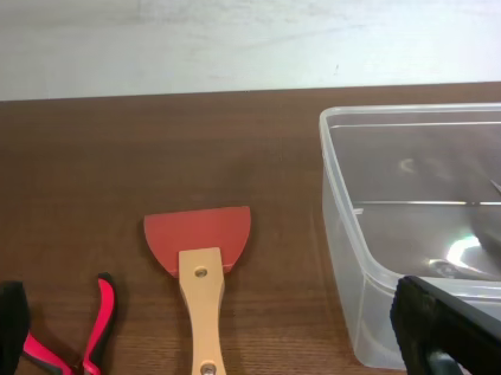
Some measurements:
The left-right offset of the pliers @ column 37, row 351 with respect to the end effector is 11.6 cm left.
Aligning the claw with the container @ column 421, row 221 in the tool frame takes 18.8 cm right and 12.7 cm down.
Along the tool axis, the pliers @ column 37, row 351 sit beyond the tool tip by 10.1 cm.
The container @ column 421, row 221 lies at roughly 34.4 cm from the camera.
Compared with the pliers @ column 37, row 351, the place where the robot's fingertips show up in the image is higher.
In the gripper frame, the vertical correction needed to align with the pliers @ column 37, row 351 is 15.2 cm down.
